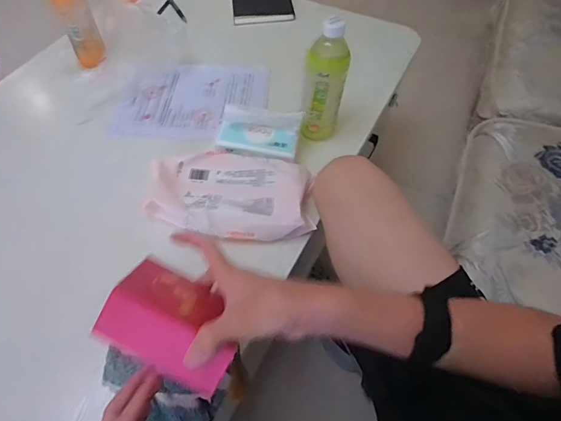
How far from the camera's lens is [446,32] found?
1.966 meters

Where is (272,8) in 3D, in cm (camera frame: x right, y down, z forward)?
(-2.5, -48.5, 91.7)

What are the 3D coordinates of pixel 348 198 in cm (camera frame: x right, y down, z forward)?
(8.6, -1.7, 53.4)

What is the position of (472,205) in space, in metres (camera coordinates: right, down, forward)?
(0.307, -0.010, 0.684)

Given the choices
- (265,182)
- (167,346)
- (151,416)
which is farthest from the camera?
(265,182)

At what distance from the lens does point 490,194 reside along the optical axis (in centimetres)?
68.1

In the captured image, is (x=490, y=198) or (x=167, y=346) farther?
(x=490, y=198)

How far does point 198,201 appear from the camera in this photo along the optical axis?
0.588 meters

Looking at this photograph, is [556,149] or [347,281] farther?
[556,149]

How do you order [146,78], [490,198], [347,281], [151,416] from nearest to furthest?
[151,416] < [347,281] < [490,198] < [146,78]

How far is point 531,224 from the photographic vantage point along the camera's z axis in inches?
25.43

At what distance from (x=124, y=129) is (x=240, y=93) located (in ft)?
0.784

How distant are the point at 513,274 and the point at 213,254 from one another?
17.94 inches

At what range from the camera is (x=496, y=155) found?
2.397ft

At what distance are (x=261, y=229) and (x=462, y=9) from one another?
6.199ft

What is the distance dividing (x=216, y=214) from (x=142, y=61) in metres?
0.402

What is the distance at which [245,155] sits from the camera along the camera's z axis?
634mm

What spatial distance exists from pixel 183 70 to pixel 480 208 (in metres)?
0.606

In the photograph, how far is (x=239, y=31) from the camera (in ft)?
2.899

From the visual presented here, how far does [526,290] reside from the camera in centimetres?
60.0

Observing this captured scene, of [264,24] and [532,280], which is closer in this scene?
[532,280]

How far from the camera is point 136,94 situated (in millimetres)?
740

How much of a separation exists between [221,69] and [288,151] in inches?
11.85
